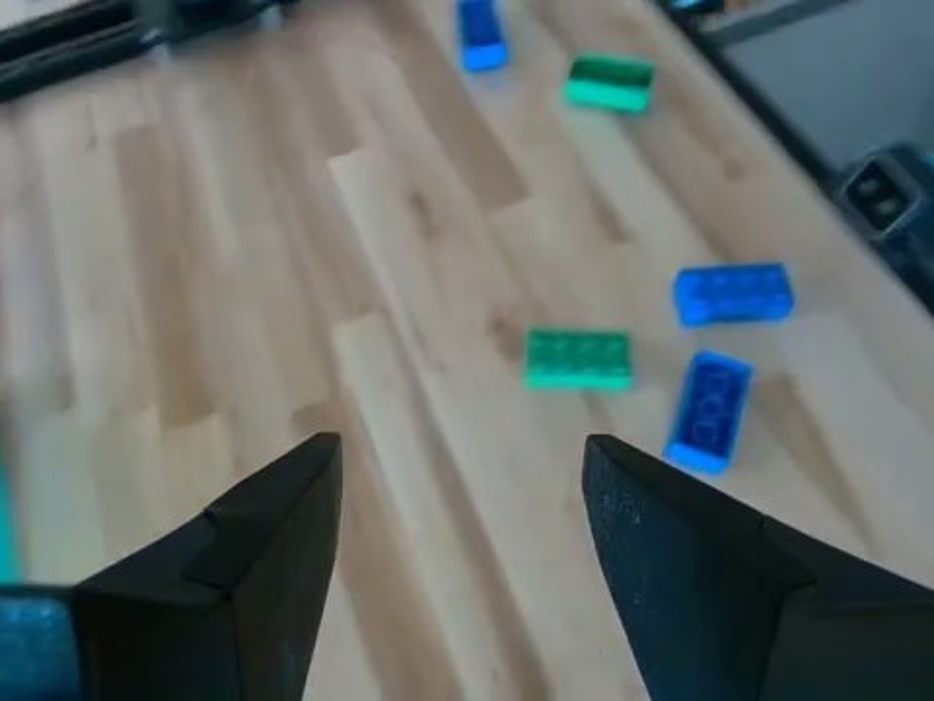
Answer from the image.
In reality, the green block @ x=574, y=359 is 35 mm wide.
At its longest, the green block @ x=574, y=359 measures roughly 62 mm.
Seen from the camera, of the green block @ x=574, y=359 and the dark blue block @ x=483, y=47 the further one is the dark blue block.
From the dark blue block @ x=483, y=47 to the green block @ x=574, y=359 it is 282 mm.
